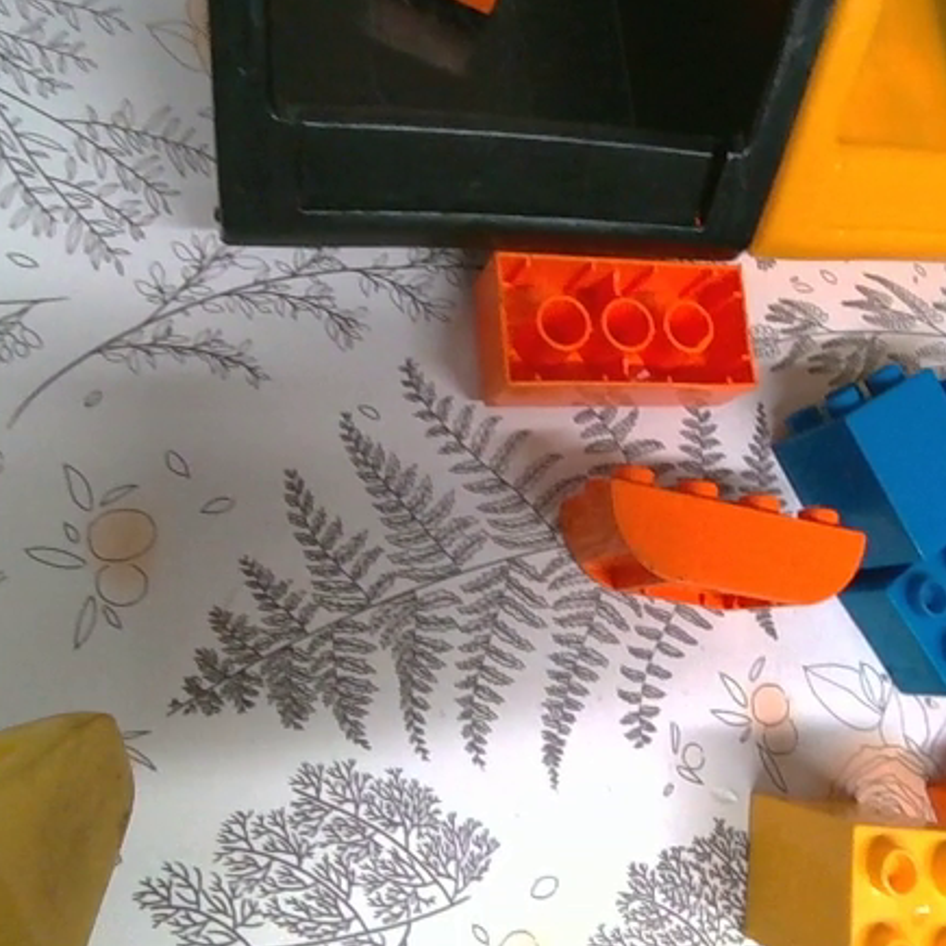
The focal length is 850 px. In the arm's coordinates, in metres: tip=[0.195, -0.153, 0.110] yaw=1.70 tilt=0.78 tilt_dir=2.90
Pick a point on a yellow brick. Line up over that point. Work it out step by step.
Yellow brick: pixel (851, 881)
Going straight down, the gripper lands at: (394, 709)
Offset right in the picture: about 0.087 m
Offset up in the picture: about -0.035 m
Picture right, in the arm's axes = (cos(yaw), sin(yaw)) = (cos(1.70), sin(1.70)) = (-0.129, 0.992)
Picture up, in the arm's axes = (-sin(yaw), cos(yaw)) = (-0.992, -0.129)
Move = offset right * picture right + offset up * picture up = 0.087 * (-0.129, 0.992) + (-0.035) * (-0.992, -0.129) = (0.023, 0.091) m
Target = tip + move = (0.195, -0.153) + (0.023, 0.091) = (0.218, -0.062) m
Distance to move = sqrt(0.023^2 + 0.091^2) = 0.094 m
Lined up to begin with (within 0.02 m)? 0.094 >= 0.02, so no
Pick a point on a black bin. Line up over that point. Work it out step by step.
Black bin: pixel (507, 162)
Going straight down, the gripper lands at: (394, 709)
Offset right in the picture: about 0.013 m
Offset up in the picture: about 0.109 m
Picture right, in the arm's axes = (cos(yaw), sin(yaw)) = (cos(1.70), sin(1.70)) = (-0.129, 0.992)
Picture up, in the arm's axes = (-sin(yaw), cos(yaw)) = (-0.992, -0.129)
Move = offset right * picture right + offset up * picture up = 0.013 * (-0.129, 0.992) + 0.109 * (-0.992, -0.129) = (-0.110, -0.001) m
Target = tip + move = (0.195, -0.153) + (-0.110, -0.001) = (0.085, -0.154) m
Distance to move = sqrt((-0.110)^2 + (-0.001)^2) = 0.110 m
Lined up to begin with (within 0.02 m)? 0.110 >= 0.02, so no
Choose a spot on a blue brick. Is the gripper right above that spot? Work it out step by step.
Blue brick: pixel (938, 618)
Going straight down, the gripper lands at: (394, 709)
Offset right in the picture: about 0.130 m
Offset up in the picture: about 0.018 m
Picture right, in the arm's axes = (cos(yaw), sin(yaw)) = (cos(1.70), sin(1.70)) = (-0.129, 0.992)
Picture up, in the arm's axes = (-sin(yaw), cos(yaw)) = (-0.992, -0.129)
Move = offset right * picture right + offset up * picture up = 0.130 * (-0.129, 0.992) + 0.018 * (-0.992, -0.129) = (-0.035, 0.127) m
Target = tip + move = (0.195, -0.153) + (-0.035, 0.127) = (0.160, -0.026) m
Distance to move = sqrt((-0.035)^2 + 0.127^2) = 0.132 m
Lined up (within 0.02 m)? 0.132 >= 0.02, so no
